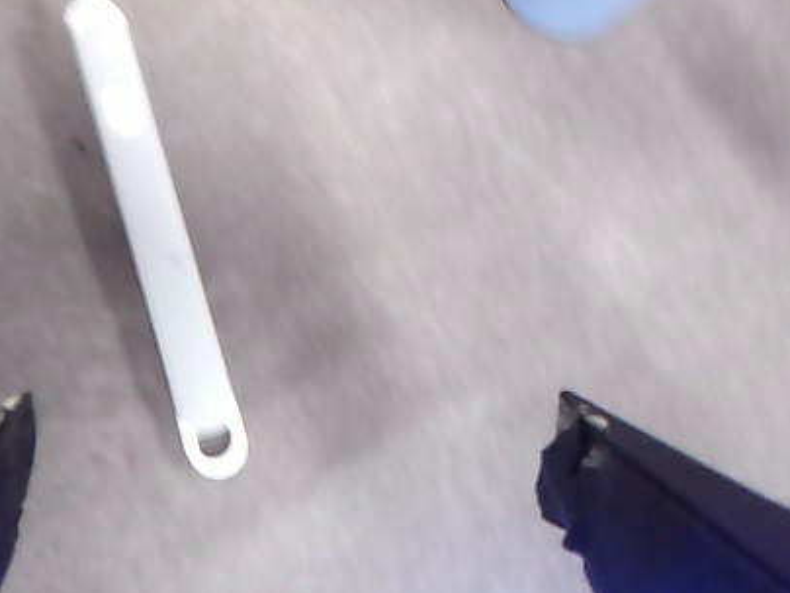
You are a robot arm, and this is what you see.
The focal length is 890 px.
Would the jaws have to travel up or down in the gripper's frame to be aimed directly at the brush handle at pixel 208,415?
It's down.
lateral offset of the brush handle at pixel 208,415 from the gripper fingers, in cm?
2.7 centimetres to the left, approximately.
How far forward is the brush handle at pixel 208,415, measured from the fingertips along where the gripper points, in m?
Approximately 0.130 metres.
